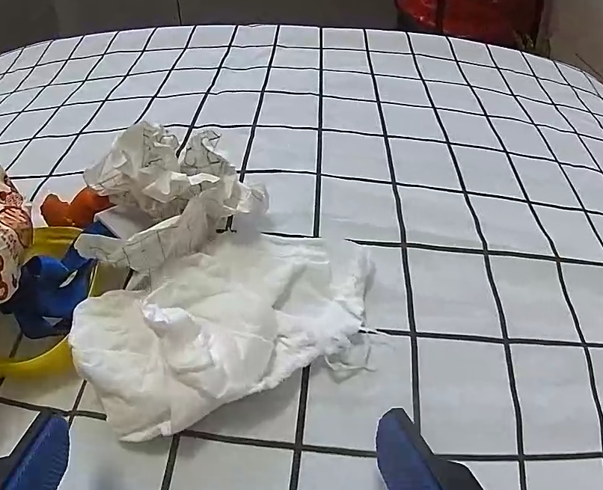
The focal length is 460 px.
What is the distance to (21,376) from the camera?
146mm

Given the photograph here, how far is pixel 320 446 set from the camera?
136 millimetres

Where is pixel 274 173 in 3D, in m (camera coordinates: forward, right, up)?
(0.238, -0.014, 0.037)

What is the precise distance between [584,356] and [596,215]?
109 mm

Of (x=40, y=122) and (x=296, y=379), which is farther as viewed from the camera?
(x=40, y=122)

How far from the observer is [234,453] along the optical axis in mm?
132

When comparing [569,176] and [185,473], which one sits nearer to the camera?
[185,473]

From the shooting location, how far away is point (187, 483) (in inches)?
4.88

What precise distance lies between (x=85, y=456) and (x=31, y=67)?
405 mm

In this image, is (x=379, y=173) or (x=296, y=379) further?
(x=379, y=173)

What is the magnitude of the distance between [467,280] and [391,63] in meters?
0.231

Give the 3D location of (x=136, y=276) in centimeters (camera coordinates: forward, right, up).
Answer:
(16.0, -6.0, -1.1)

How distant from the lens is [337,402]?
14.7 centimetres

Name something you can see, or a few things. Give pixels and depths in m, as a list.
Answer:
- table [520,320]: 0.175 m

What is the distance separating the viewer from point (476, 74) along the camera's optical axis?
355mm

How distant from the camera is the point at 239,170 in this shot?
0.240 metres

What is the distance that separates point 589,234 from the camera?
0.219 metres

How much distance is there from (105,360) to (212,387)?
3.5 cm
